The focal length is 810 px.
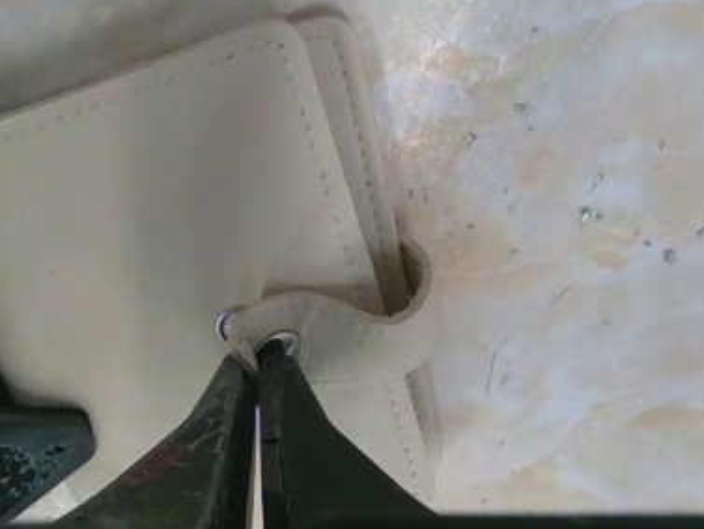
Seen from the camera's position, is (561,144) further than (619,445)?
No

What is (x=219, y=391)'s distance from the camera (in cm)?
11.9

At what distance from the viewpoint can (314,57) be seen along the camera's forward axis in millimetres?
133

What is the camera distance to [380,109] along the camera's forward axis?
14.5 centimetres

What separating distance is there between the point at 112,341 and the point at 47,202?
0.100ft

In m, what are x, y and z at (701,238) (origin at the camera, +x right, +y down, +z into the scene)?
(0.069, -0.005, 0.166)

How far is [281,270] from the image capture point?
14.6cm

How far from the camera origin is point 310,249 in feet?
0.48

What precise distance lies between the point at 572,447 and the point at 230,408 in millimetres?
108

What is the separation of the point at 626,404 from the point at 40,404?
0.417ft

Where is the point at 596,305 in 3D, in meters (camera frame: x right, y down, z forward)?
(0.050, 0.008, 0.172)

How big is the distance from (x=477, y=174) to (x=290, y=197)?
3.7 cm

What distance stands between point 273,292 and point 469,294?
0.04 metres

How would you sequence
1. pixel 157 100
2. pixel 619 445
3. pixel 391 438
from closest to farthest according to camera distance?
1. pixel 157 100
2. pixel 391 438
3. pixel 619 445

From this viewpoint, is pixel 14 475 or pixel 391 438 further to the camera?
pixel 391 438

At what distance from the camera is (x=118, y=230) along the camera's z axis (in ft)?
0.45

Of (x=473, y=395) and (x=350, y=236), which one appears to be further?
(x=473, y=395)

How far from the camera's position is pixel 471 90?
0.476 feet

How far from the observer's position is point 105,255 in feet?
0.46

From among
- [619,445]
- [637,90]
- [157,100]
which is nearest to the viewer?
[157,100]

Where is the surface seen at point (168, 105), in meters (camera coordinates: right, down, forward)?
(-0.030, -0.026, 0.129)

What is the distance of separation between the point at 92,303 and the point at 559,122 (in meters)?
0.09

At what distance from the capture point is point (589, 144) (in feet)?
0.50
